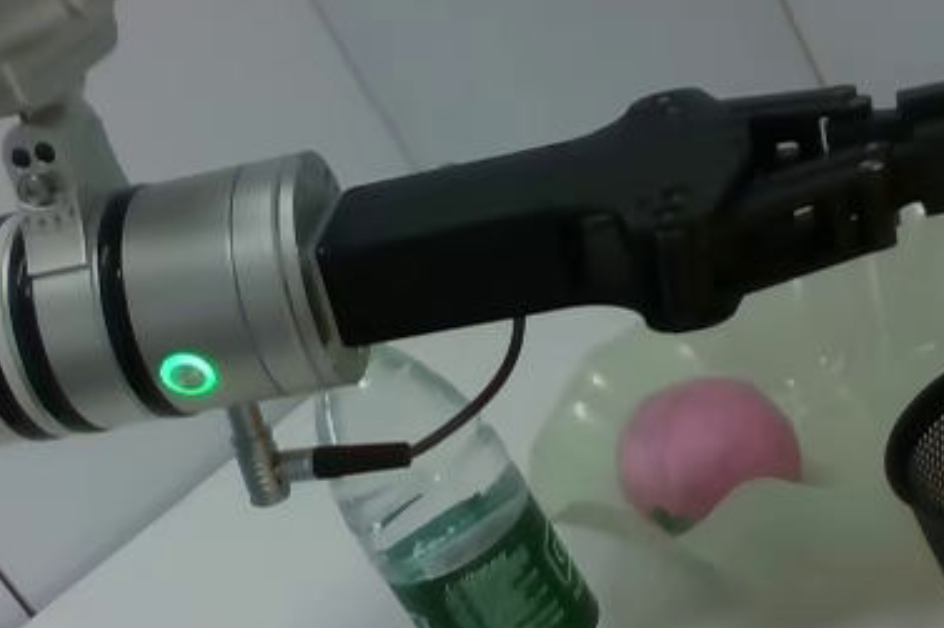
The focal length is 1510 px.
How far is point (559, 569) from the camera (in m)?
0.521
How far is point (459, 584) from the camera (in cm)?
50.7
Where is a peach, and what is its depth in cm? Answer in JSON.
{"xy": [707, 454], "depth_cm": 55.2}
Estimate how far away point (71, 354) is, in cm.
39.2
